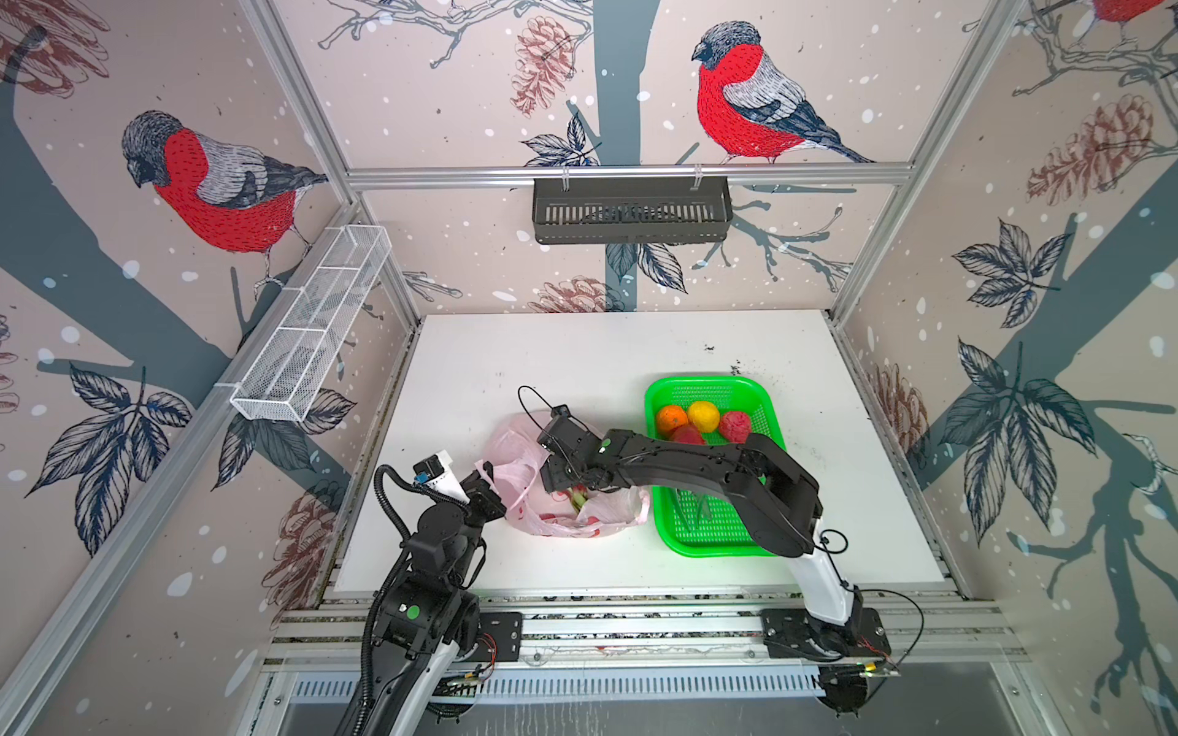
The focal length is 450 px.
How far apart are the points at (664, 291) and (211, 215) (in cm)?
95.6
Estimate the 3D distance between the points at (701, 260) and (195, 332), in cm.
102.4
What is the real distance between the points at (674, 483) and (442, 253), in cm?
84.6
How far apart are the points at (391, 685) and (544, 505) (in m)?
0.410
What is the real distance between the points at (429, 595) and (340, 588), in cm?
35.6
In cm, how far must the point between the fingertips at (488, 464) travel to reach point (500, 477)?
3.2
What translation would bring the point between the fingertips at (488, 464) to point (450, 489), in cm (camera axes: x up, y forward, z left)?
-1.3, -10.5, 3.1
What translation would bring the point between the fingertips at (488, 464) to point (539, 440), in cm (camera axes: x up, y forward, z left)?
5.5, -6.5, -10.0
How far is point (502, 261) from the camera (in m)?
1.149
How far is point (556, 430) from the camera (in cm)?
70.1
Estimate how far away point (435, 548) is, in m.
0.554
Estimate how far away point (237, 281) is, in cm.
70.7
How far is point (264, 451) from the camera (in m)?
0.751
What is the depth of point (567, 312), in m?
1.290
